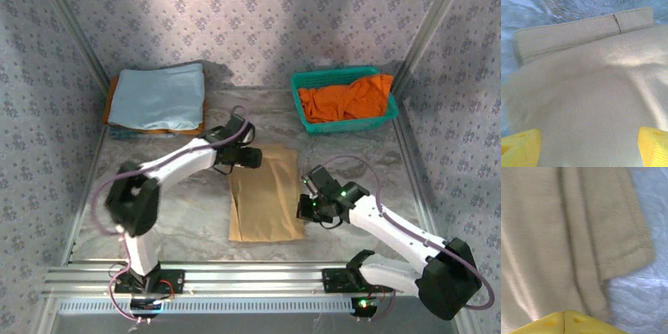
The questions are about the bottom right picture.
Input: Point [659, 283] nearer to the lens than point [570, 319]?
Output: No.
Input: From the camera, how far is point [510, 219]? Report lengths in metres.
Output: Approximately 0.127 m.
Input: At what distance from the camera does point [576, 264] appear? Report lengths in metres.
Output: Approximately 0.144 m.
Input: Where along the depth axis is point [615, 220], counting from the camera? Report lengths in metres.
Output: Approximately 0.145 m.
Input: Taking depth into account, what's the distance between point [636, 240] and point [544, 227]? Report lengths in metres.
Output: Approximately 0.065 m.
